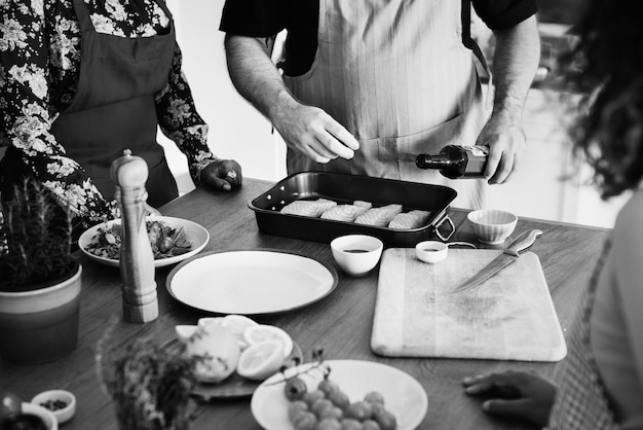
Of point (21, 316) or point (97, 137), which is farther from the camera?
point (97, 137)

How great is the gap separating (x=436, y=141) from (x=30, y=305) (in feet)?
4.32

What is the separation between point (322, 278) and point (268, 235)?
0.31 m

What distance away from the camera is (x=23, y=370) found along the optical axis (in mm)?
1336

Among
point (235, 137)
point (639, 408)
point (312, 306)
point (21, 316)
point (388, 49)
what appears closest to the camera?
point (639, 408)

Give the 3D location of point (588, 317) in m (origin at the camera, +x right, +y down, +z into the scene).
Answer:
(0.37, 0.14, 1.04)

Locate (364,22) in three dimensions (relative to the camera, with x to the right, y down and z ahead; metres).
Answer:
(0.12, -0.54, 2.14)

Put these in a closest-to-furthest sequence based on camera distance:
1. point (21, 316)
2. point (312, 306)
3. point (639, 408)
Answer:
1. point (639, 408)
2. point (21, 316)
3. point (312, 306)

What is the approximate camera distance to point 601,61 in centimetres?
77

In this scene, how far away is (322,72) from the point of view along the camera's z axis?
2.21 metres

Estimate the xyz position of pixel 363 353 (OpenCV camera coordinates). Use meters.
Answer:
(0.08, 0.25, 1.38)

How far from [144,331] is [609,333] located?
864mm

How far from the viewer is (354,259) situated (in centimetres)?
165

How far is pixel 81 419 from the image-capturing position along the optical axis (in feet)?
3.92

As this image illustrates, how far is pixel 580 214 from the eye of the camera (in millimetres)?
3771

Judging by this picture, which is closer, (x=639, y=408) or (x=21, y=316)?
(x=639, y=408)

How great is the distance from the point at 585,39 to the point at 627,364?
435mm

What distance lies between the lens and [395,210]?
1.97m

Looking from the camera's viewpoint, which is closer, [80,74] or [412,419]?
[412,419]

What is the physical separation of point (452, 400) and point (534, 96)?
9.12 ft

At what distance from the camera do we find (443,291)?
1.58 metres

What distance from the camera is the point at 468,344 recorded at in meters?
1.37

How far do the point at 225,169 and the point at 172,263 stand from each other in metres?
0.61
